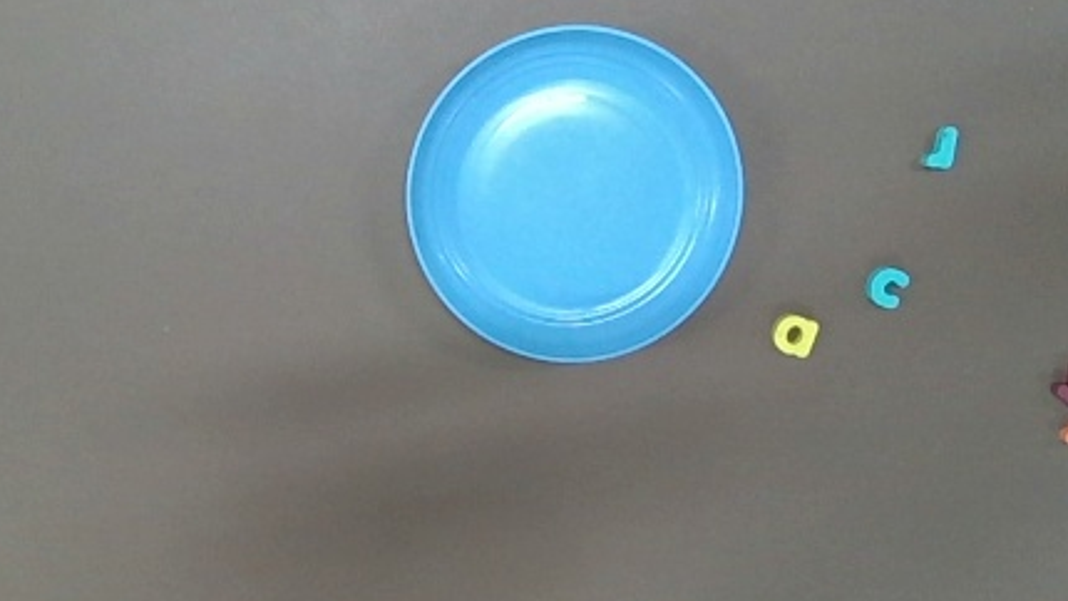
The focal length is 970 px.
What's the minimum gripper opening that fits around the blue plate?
196 mm
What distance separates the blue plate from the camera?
578 mm
